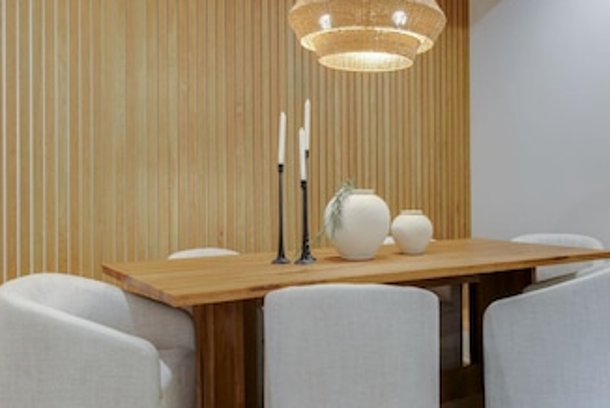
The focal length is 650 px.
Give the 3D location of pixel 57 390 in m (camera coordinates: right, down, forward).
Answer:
(-0.70, 0.53, 1.95)

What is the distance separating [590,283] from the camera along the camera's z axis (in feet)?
7.49

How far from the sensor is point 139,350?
1.98 m

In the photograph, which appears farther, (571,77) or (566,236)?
(571,77)

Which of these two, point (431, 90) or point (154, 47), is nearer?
point (154, 47)

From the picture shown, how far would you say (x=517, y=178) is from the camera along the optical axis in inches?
186

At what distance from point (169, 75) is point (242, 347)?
2.04m

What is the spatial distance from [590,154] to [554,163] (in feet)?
1.00

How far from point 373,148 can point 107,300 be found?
2.61 meters

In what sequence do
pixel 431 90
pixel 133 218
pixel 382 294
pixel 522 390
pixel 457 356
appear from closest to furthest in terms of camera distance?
1. pixel 382 294
2. pixel 522 390
3. pixel 457 356
4. pixel 133 218
5. pixel 431 90

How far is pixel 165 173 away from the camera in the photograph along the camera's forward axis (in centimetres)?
391

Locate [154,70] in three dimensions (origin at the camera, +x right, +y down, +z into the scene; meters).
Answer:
(-0.87, -0.78, 3.87)

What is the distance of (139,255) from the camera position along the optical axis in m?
3.83

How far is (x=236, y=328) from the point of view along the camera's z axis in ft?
7.89

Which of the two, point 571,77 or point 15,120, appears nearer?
point 15,120

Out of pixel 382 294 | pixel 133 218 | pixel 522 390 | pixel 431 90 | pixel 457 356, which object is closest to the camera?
pixel 382 294

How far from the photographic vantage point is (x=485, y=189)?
5.01m

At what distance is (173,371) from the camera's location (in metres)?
2.34

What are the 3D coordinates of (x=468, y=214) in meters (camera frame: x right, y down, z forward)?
(1.32, 0.08, 5.15)

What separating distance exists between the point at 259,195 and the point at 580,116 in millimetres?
2207

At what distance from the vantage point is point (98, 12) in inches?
147

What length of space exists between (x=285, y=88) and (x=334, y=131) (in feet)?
1.56

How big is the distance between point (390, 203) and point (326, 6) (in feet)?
8.15
